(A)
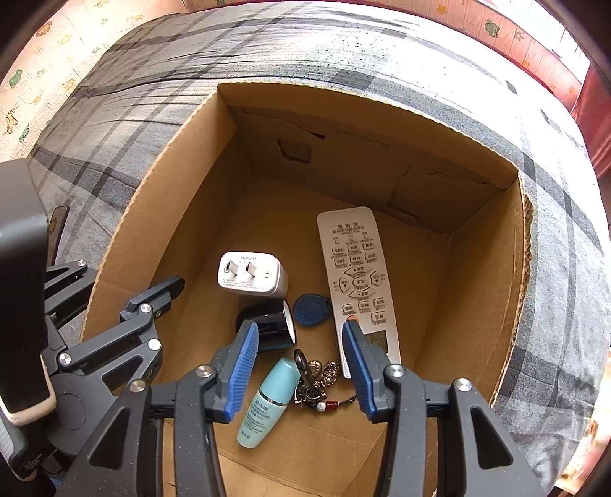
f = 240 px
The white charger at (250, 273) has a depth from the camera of 15 centimeters.
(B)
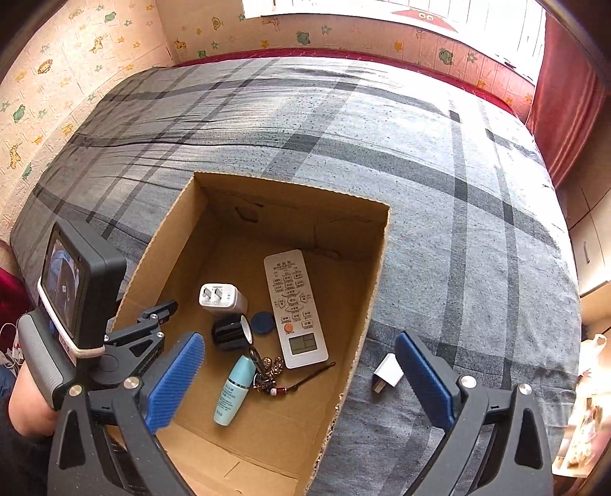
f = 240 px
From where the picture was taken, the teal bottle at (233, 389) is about 22 centimeters away.
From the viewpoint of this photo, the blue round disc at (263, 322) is 27 centimeters away.
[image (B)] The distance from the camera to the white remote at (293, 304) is 26 centimeters.
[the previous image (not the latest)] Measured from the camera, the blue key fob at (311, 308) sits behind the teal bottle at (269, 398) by 3 centimeters.
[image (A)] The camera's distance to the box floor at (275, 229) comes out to 21 centimeters.
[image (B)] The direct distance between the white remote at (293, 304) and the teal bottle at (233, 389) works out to 12 centimeters.
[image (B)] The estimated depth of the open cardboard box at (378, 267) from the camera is 17 centimeters.
